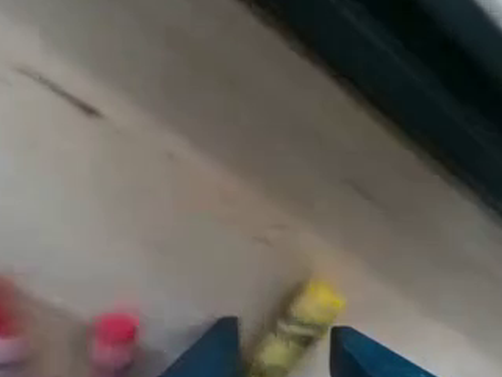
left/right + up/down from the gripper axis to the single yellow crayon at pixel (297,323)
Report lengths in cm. 0.0 to the right, then 0.4 up
